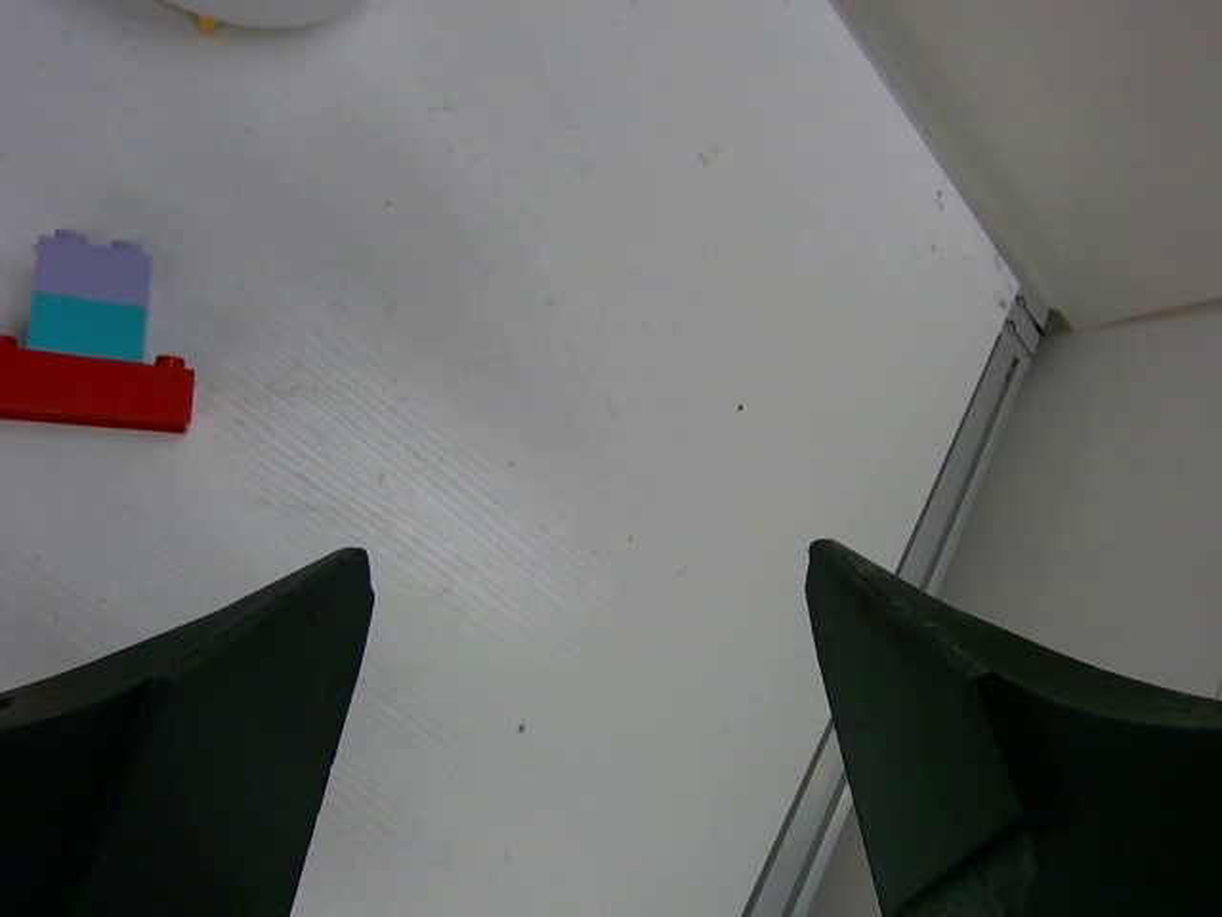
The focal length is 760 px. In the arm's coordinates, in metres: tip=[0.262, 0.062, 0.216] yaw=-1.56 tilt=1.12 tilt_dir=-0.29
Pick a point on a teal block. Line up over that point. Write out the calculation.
Teal block: at (79, 325)
Going straight down, the gripper lands at: (356, 577)
Gap right in the image ≈ -0.101 m
Gap up in the image ≈ 0.080 m
Image right, in the arm's axes = (cos(yaw), sin(yaw)) = (cos(-1.56), sin(-1.56)) = (0.011, -1.000)
Image up, in the arm's axes = (-sin(yaw), cos(yaw)) = (1.000, 0.011)
Move = gap right × image right + gap up × image up = -0.101 × (0.011, -1.000) + 0.080 × (1.000, 0.011) = (0.079, 0.102) m
Goal = tip + move = (0.262, 0.062) + (0.079, 0.102) = (0.341, 0.164) m
Distance to move = √(0.079² + 0.102²) = 0.129 m
Lined up already (within 0.02 m)? 0.129 ≥ 0.02, so no
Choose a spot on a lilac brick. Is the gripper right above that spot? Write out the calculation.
Lilac brick: at (79, 268)
Going straight down, the gripper lands at: (356, 577)
Gap right in the image ≈ -0.103 m
Gap up in the image ≈ 0.100 m
Image right, in the arm's axes = (cos(yaw), sin(yaw)) = (cos(-1.56), sin(-1.56)) = (0.011, -1.000)
Image up, in the arm's axes = (-sin(yaw), cos(yaw)) = (1.000, 0.011)
Move = gap right × image right + gap up × image up = -0.103 × (0.011, -1.000) + 0.100 × (1.000, 0.011) = (0.099, 0.104) m
Goal = tip + move = (0.262, 0.062) + (0.099, 0.104) = (0.361, 0.166) m
Distance to move = √(0.099² + 0.104²) = 0.144 m
Lined up (within 0.02 m)? 0.144 ≥ 0.02, so no
